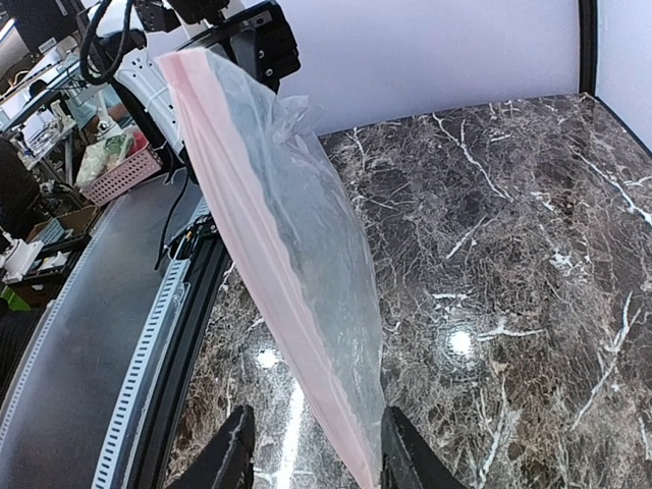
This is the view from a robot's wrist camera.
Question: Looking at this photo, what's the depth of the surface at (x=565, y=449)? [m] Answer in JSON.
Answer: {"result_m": 0.214}

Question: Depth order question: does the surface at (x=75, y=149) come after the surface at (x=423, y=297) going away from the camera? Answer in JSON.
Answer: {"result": true}

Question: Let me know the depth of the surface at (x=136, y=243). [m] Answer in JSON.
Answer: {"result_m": 0.675}

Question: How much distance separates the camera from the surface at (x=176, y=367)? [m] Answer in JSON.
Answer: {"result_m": 0.424}

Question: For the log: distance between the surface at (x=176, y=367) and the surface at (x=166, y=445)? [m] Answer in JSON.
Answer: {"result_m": 0.110}

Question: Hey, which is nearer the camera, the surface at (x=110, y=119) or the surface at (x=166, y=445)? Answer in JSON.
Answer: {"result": "surface at (x=166, y=445)"}

